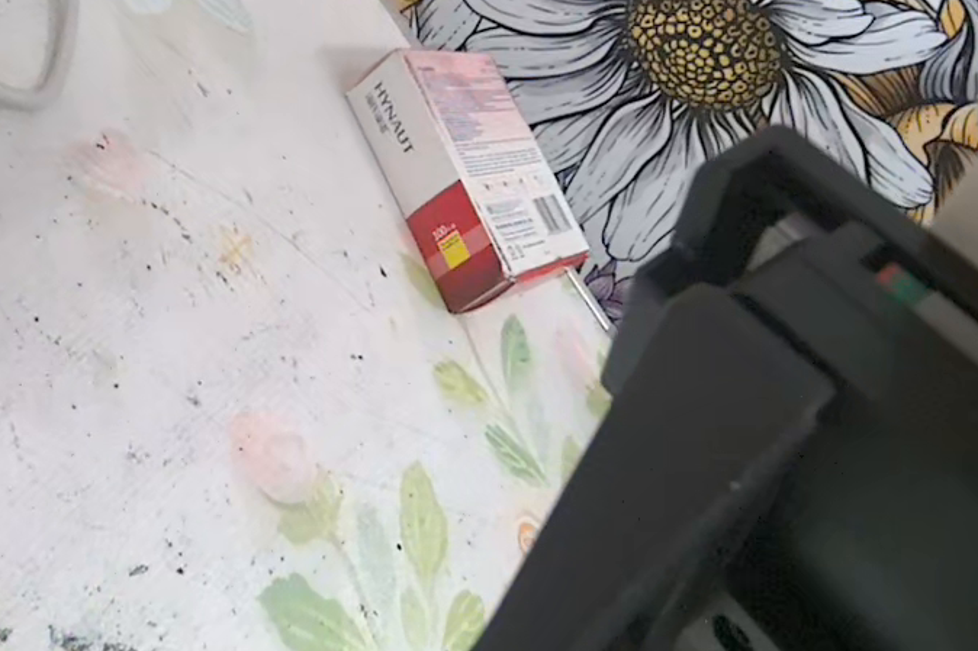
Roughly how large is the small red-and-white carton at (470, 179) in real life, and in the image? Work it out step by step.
Physical span ≈ 13.4 cm
Edges: (409, 49), (520, 284)
Span in the image = sqrt((520 - 409)^2 + (284 - 49)^2) = 260 px
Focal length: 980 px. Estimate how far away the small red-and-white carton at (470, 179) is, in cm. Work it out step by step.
Distance from the camera = focal length * physical span / span in the image = 980 * 13.4 / 260 = 50.5 cm
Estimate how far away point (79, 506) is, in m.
0.325
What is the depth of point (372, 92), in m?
0.541
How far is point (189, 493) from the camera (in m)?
0.358
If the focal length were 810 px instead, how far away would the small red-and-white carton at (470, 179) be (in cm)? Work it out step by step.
Distance from the camera = focal length * physical span / span in the image = 810 * 13.4 / 260 = 41.7 cm
